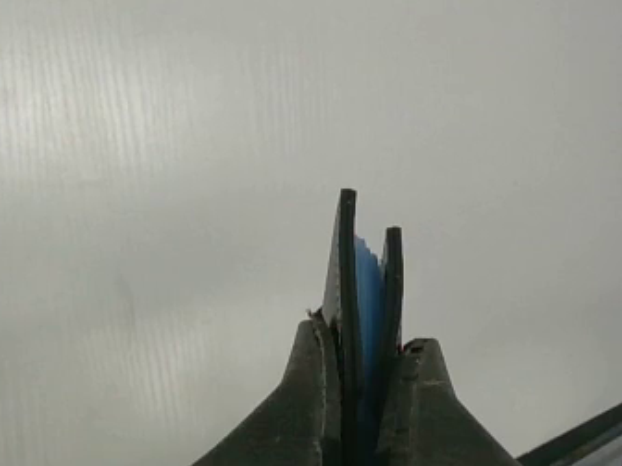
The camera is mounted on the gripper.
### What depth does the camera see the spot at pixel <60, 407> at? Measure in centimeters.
That's 33.6 centimeters.

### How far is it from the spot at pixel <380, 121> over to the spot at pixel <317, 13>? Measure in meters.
About 0.074 meters apart.

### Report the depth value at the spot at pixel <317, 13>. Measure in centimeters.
I'd estimate 41.7 centimeters.

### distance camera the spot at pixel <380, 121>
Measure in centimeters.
I'd estimate 44.9 centimeters.

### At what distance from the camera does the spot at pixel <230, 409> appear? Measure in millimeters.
Maybe 389 millimeters.

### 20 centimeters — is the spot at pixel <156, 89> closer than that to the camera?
no

